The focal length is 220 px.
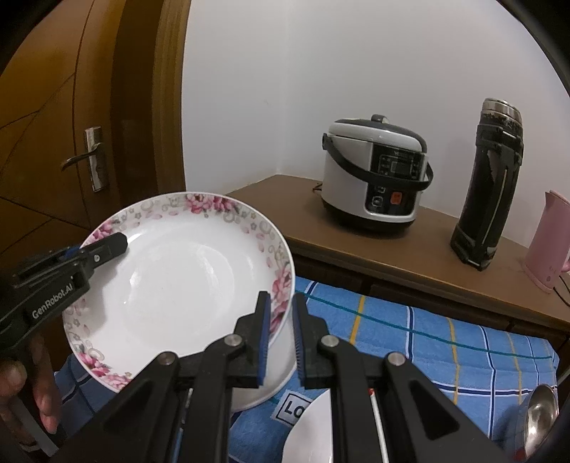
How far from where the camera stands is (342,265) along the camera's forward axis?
1.103ft

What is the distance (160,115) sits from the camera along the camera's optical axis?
0.936ft

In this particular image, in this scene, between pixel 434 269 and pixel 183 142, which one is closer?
pixel 434 269

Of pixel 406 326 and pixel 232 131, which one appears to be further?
pixel 232 131

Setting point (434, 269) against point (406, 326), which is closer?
point (406, 326)

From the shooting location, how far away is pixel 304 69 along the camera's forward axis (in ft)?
1.73

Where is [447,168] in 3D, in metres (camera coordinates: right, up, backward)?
(0.507, 0.226, -0.481)

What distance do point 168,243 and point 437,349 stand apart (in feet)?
1.12

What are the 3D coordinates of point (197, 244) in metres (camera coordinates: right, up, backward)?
(-0.068, -0.001, -0.176)

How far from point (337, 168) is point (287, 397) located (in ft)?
1.14

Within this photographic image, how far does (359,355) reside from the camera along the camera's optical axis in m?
0.07

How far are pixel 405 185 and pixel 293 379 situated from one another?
330 mm

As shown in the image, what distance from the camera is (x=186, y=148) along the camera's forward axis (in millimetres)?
368

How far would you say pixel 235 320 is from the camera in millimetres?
134

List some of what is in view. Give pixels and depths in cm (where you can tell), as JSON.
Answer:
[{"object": "black thermos", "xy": [488, 182]}, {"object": "pink kettle", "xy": [549, 242]}, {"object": "metal spoon", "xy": [538, 420]}, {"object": "wooden cabinet", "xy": [285, 199], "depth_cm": 51.9}, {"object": "rice cooker", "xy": [378, 175], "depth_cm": 30.9}]

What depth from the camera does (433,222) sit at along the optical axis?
1.542 feet

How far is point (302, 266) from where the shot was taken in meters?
0.37

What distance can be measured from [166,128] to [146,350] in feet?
1.16
